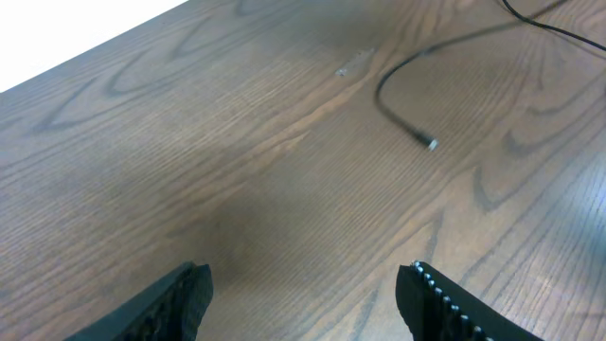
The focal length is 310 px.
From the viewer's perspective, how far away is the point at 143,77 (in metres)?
0.44

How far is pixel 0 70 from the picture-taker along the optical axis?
411mm

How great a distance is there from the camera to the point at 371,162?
1.230 feet

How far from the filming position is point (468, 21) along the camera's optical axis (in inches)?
20.01

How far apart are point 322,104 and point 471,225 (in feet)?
0.77

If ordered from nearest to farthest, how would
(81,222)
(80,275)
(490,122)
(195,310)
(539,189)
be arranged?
1. (195,310)
2. (80,275)
3. (81,222)
4. (539,189)
5. (490,122)

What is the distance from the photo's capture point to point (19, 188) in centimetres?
35.4

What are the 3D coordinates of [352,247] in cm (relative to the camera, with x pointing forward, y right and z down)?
(32.5, 5.0, 8.1)

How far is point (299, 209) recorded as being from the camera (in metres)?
0.34

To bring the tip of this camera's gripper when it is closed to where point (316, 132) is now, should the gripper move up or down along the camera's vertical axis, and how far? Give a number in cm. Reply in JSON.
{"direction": "up", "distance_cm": 8.3}

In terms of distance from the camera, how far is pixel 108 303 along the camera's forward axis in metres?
0.29

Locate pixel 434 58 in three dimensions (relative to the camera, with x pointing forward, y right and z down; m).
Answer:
(0.465, 0.195, -0.171)

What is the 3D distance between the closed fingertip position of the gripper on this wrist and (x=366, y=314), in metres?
0.23

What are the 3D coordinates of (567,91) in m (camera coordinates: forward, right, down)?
(0.434, 0.374, -0.113)

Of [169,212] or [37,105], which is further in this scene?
[37,105]

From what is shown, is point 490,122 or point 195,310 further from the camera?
point 490,122

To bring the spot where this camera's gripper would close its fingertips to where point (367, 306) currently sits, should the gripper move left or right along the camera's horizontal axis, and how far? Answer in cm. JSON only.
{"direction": "right", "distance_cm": 6.1}

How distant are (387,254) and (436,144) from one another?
0.525 ft

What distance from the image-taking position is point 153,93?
1.398 feet

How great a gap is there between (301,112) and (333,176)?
0.10 metres

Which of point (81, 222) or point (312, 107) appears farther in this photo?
point (312, 107)

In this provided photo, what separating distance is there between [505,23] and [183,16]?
535mm

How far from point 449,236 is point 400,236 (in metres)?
0.05

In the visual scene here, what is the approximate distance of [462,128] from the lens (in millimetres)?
401

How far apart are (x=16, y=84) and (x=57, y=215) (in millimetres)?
236

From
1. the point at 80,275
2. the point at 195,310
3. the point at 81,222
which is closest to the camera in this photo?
the point at 195,310

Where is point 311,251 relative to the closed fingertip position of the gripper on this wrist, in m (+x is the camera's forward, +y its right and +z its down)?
(0.227, 0.007, 0.051)
